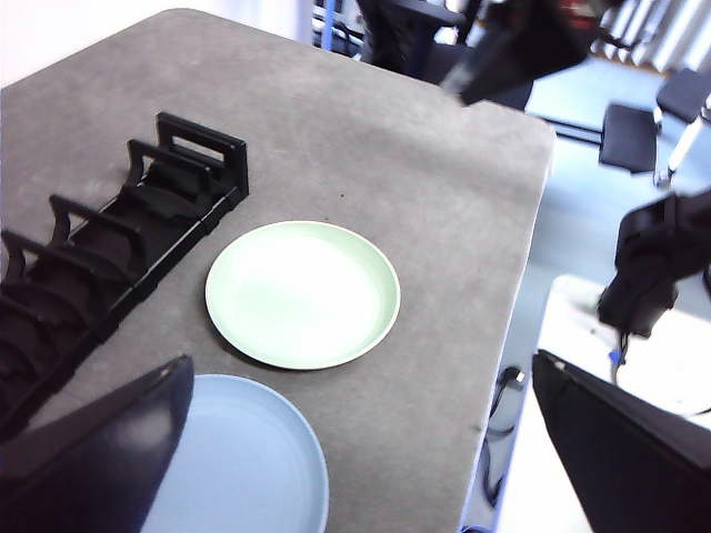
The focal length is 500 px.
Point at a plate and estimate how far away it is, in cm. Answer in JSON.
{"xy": [302, 294], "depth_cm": 54.5}
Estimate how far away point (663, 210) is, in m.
0.48
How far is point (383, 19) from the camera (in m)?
1.49
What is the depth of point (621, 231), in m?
0.52
